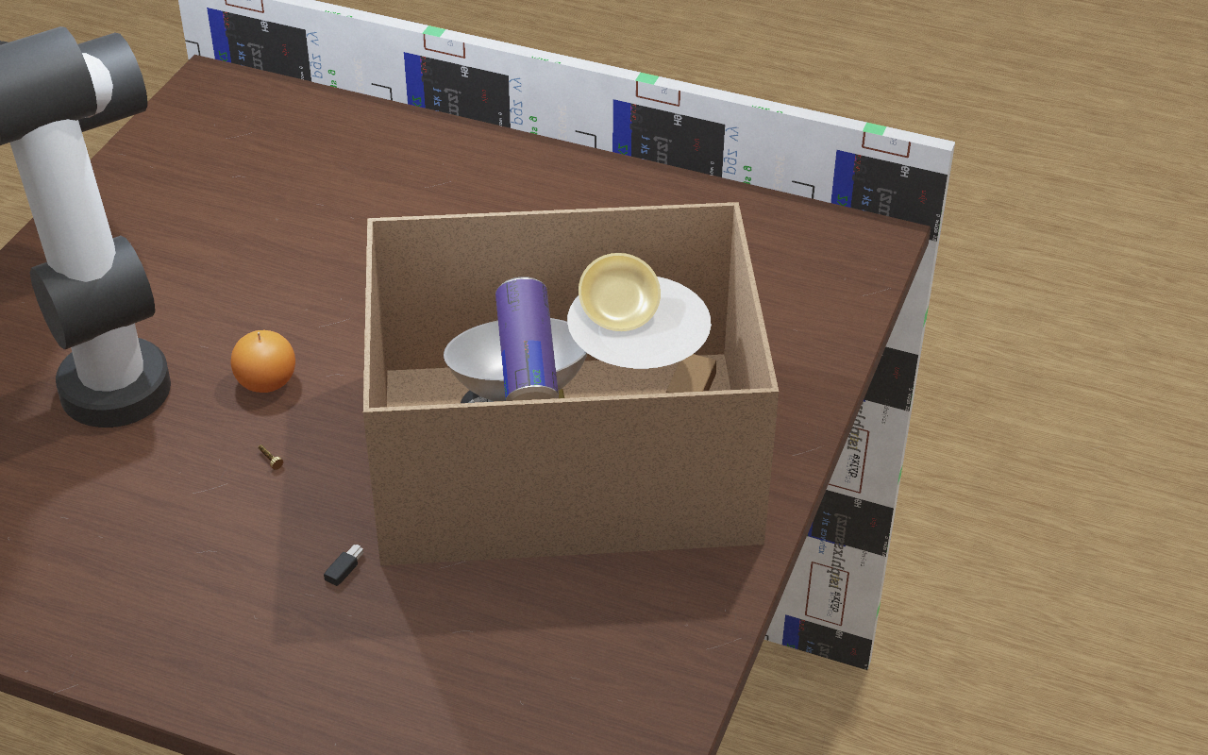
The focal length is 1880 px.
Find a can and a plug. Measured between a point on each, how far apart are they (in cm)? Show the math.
Can: pixel (526, 340), depth ≈ 186.9 cm
Plug: pixel (343, 565), depth ≈ 192.2 cm
Gap in the image plane ≈ 29.8 cm
Depth gap = 192.2 − 186.9 = 5.3 cm
Straight-line distance = √(gap in the image plane² + depth gap²) = √(29.8² + 5.3²) = 30.3 cm
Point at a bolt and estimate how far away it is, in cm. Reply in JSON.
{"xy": [275, 461], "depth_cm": 203.0}
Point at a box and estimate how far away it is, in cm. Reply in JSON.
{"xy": [693, 375], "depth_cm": 203.6}
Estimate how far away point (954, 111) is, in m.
4.08
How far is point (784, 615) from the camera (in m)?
2.95
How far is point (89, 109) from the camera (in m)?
1.91
